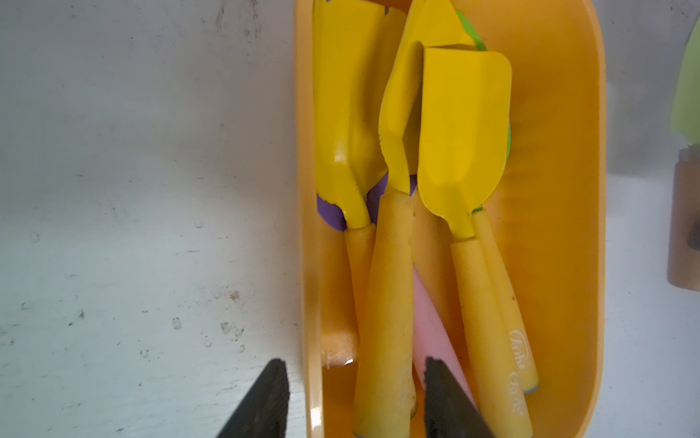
Which one is closer up, the yellow handle at column 384, row 333 or the pink handle at column 429, row 329?
1) the yellow handle
2) the pink handle
Answer: 1) the yellow handle
Which one is closer up, the spot at pixel column 443, row 421 or the spot at pixel column 455, row 288?
1) the spot at pixel column 455, row 288
2) the spot at pixel column 443, row 421
Answer: 2) the spot at pixel column 443, row 421
does the camera sit more than 10 cm from the spot at pixel column 170, row 356
1) No
2) Yes
Answer: 2) Yes
Under 10 cm from the camera, the spot at pixel column 178, row 264?
1) No
2) Yes
Answer: 1) No
Distance of the spot at pixel column 372, row 411 from camera < 6 cm?
1) No
2) Yes
Answer: 1) No
What is the direct line distance between the pink handle at column 429, row 329 and the yellow handle at column 384, row 333?
1) 17 cm
2) 36 cm
3) 8 cm
4) 4 cm
Answer: 4) 4 cm
Need depth of the spot at pixel column 377, row 323 from the camera.
1) 4 cm
2) 15 cm
3) 7 cm
4) 31 cm
Answer: 2) 15 cm
